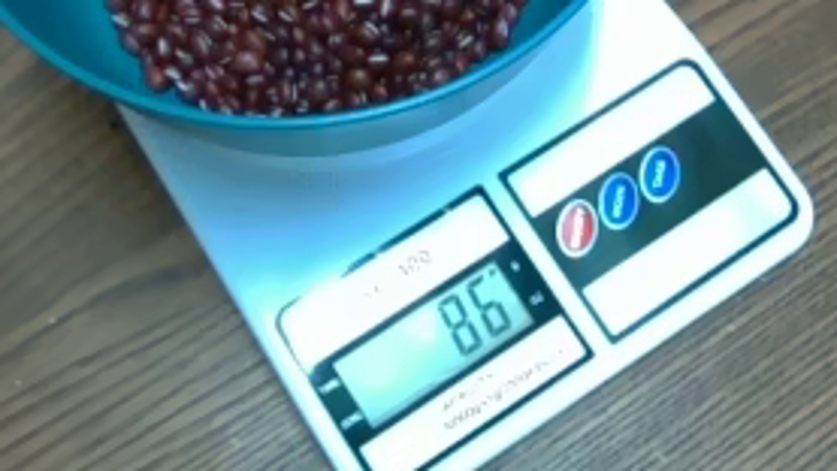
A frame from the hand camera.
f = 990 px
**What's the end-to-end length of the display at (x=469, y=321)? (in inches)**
2.0in.

